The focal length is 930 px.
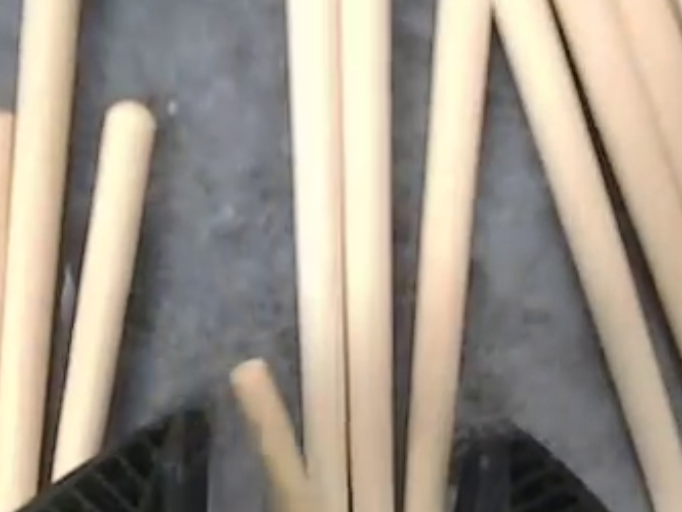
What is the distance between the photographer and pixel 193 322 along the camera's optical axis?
0.118 meters

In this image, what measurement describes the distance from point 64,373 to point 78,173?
0.027 metres

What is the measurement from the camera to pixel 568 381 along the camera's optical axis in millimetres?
127

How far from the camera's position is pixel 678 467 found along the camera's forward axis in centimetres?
13.0

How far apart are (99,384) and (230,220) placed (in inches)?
1.06

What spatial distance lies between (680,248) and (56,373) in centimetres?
8.1

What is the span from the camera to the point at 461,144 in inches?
4.42

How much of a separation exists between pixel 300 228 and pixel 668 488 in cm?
6.3

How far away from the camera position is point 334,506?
126 millimetres

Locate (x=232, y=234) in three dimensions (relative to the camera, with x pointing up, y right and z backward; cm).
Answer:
(0.3, -1.3, -11.5)

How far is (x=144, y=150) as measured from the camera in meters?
0.108

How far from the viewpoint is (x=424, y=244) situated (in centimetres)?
11.7

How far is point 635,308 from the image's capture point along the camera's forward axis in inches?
4.80

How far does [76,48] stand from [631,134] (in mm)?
66

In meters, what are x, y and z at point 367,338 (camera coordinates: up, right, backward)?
(-0.011, 0.003, -0.120)

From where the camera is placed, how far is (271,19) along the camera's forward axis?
0.351 feet

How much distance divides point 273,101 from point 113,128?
1.9 centimetres

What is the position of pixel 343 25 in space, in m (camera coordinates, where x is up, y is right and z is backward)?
(0.026, 0.000, -0.108)
